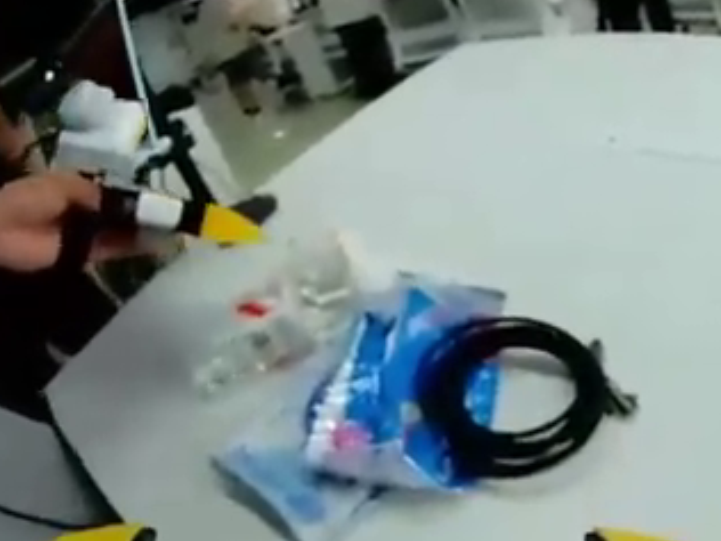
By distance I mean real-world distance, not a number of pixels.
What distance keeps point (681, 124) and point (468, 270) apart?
358 millimetres

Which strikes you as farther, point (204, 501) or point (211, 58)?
point (211, 58)

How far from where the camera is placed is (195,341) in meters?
0.472

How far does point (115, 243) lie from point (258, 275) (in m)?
0.200

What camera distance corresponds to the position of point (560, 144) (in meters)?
0.528

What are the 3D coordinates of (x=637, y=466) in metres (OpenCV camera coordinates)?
(0.151, 0.103, 0.216)

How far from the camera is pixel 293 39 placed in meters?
3.775

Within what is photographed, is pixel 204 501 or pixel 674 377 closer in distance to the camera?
pixel 674 377

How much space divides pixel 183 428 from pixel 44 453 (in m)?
0.175

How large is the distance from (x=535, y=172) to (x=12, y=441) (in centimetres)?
60.6

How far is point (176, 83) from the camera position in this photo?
462.1 centimetres

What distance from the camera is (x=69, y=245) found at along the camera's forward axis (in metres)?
0.332

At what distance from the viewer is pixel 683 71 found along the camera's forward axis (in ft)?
1.986

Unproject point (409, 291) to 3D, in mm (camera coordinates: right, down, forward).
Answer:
(33, 14, 326)

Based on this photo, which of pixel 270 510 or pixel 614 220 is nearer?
pixel 270 510

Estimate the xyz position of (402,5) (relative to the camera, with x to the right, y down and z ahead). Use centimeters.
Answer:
(24.5, -153.8, 250.4)

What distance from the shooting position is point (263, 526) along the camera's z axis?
0.271m

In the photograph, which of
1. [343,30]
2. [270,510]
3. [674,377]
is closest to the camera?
[674,377]

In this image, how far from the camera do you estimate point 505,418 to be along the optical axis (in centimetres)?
27.5

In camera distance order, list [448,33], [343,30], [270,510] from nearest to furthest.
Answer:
[270,510] < [448,33] < [343,30]

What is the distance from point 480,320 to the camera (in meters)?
0.316

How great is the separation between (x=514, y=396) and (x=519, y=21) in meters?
2.343

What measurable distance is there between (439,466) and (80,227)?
0.310 m
